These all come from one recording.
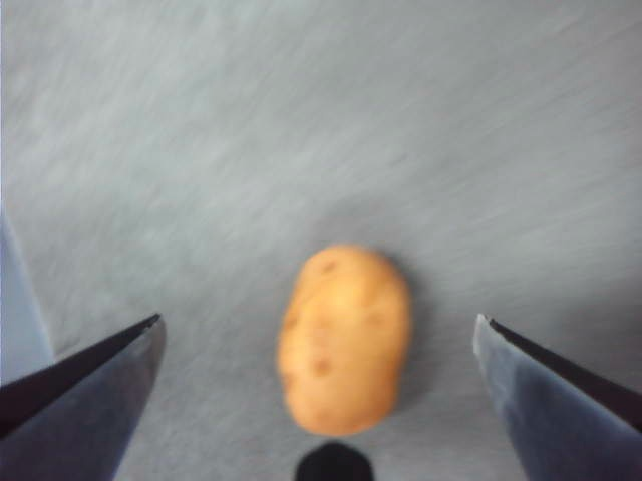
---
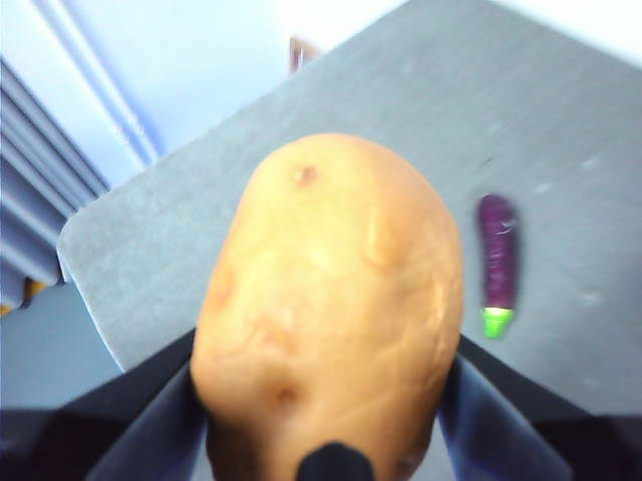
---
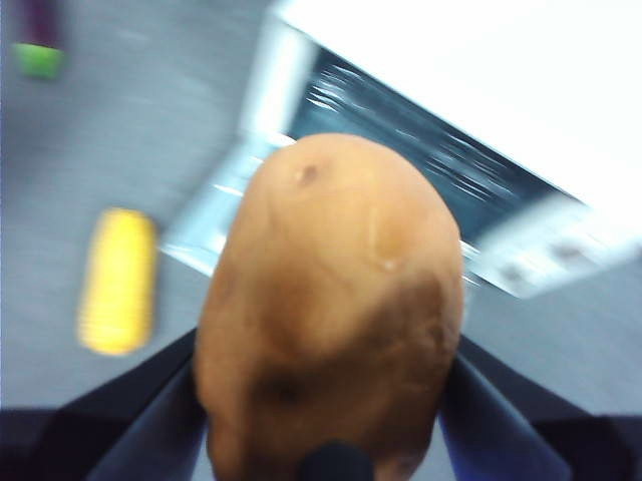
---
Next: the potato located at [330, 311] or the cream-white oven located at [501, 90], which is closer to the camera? the potato
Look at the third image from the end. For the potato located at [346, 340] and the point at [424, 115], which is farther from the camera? the point at [424, 115]
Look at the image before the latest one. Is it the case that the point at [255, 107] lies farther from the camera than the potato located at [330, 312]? yep
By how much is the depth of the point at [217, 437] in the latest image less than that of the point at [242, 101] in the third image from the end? 23.3 centimetres
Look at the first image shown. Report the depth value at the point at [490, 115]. 28.5 centimetres
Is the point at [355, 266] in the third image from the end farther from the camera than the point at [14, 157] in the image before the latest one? nope
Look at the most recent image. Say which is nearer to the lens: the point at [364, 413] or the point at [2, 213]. the point at [364, 413]
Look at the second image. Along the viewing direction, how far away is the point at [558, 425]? 7.5 centimetres
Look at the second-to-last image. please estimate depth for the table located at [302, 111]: 67.6 centimetres
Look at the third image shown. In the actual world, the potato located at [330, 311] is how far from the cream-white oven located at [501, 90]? 37.2 centimetres
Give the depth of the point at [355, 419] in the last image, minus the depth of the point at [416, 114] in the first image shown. -21.4 centimetres
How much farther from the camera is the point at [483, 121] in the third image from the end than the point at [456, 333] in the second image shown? 18.8 centimetres
